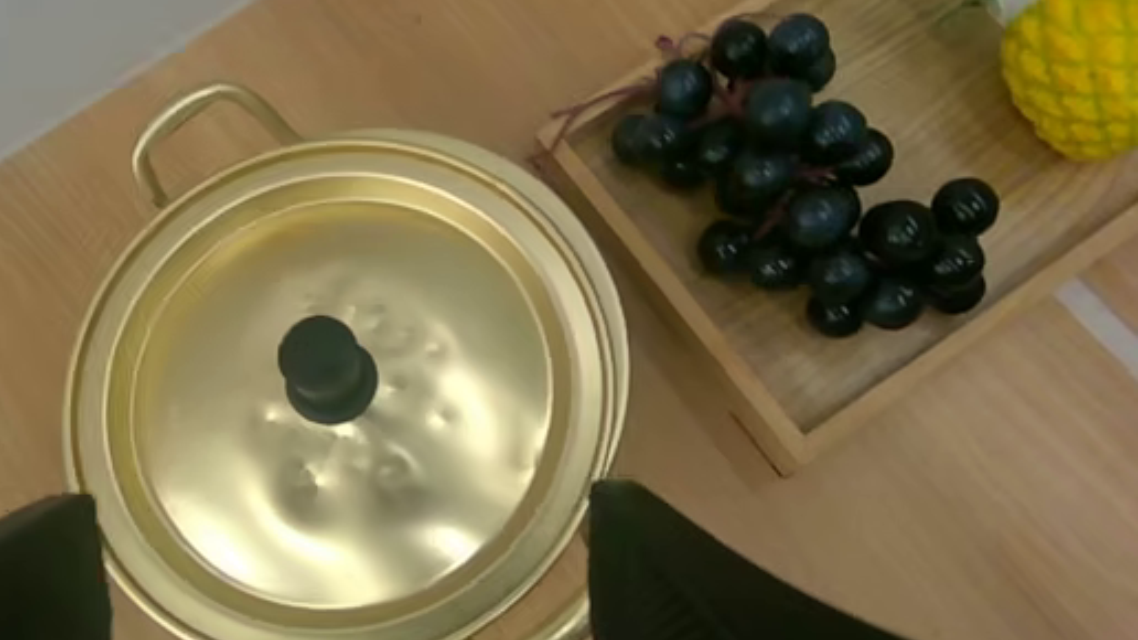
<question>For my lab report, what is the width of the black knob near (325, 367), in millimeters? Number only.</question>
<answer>25</answer>
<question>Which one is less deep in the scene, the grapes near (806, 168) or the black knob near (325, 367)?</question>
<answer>black knob</answer>
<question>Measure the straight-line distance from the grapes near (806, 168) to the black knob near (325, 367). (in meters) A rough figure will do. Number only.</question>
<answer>0.18</answer>
